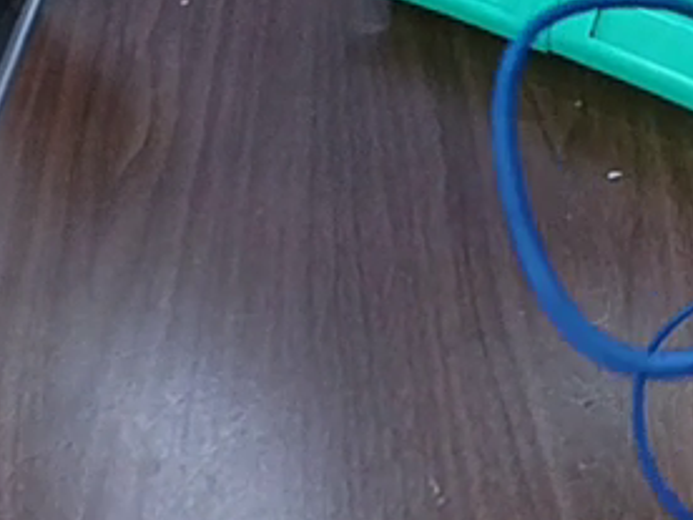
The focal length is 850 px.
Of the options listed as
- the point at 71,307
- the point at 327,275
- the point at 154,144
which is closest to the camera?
the point at 327,275

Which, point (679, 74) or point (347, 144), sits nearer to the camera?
point (679, 74)

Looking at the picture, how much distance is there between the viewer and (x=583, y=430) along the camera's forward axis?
244 mm

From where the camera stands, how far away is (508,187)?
11.64 inches

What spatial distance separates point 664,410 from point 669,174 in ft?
0.302

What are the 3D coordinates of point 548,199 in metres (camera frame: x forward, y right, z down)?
(0.294, 0.071, -0.022)

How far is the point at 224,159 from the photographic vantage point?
349mm

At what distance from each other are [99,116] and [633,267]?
0.254 meters

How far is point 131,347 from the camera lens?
309mm

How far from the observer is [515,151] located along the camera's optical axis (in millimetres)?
306

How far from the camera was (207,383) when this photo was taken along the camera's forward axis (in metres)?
0.291

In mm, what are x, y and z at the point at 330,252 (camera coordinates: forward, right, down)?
(307, -6, -3)

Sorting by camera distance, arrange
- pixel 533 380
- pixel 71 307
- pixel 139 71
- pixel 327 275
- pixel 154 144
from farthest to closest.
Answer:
pixel 139 71 → pixel 154 144 → pixel 71 307 → pixel 327 275 → pixel 533 380

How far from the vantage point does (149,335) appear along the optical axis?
0.310m

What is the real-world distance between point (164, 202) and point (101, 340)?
64 mm

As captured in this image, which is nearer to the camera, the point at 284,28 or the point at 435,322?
the point at 435,322

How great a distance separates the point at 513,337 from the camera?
10.53 inches

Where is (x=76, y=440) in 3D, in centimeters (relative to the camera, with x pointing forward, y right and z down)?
(29.3, -9.9, 6.2)

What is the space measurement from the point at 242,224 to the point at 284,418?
8.5 centimetres

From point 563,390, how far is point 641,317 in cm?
3.6

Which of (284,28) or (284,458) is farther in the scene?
(284,28)

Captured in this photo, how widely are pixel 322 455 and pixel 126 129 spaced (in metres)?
0.191

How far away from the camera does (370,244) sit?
0.997ft
